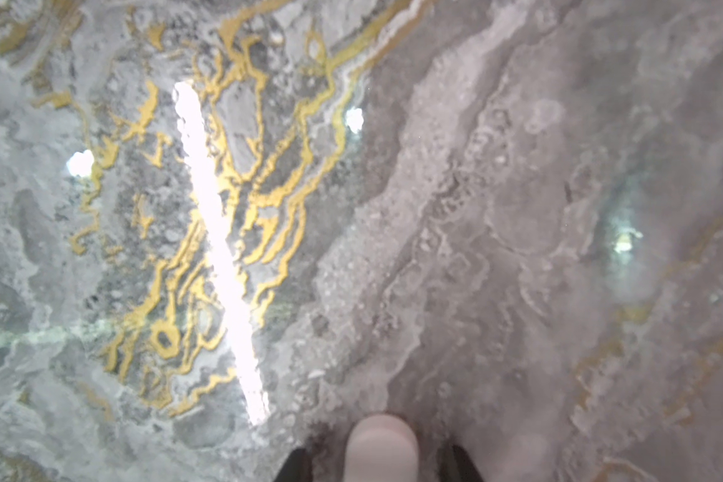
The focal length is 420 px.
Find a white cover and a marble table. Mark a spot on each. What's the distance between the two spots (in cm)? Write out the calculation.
White cover: at (380, 470), depth ≈ 9.1 cm
Marble table: at (681, 190), depth ≈ 7.9 cm
Difference in the image plane ≈ 7.9 cm
Depth difference = 9.1 - 7.9 = 1.2 cm
Straight-line distance = √(difference in the image plane² + depth difference²) = √(7.9² + 1.2²) = 8.0 cm
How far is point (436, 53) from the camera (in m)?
0.077
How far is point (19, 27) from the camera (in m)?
0.082
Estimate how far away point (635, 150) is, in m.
0.078
